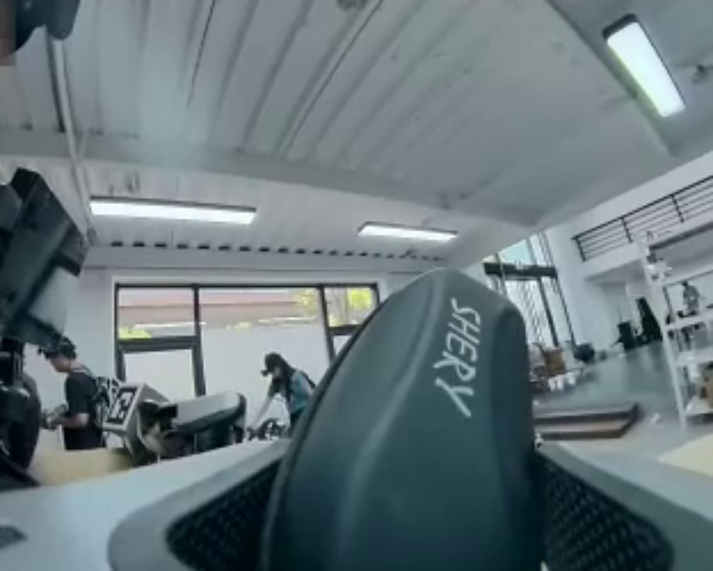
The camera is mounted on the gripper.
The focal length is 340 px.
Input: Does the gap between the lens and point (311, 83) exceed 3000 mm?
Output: No.
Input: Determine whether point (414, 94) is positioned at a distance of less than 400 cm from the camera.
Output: Yes.
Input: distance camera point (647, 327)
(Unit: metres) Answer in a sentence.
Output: In camera coordinates, point (647, 327) has a depth of 6.334 m.
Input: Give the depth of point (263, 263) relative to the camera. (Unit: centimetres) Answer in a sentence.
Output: The range from the camera to point (263, 263) is 429.8 cm.
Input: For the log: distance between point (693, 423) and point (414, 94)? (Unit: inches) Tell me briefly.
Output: Straight-line distance, point (693, 423) to point (414, 94): 148.7 in.
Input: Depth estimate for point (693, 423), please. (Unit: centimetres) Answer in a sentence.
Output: Looking through the camera, point (693, 423) is about 220.4 cm away.
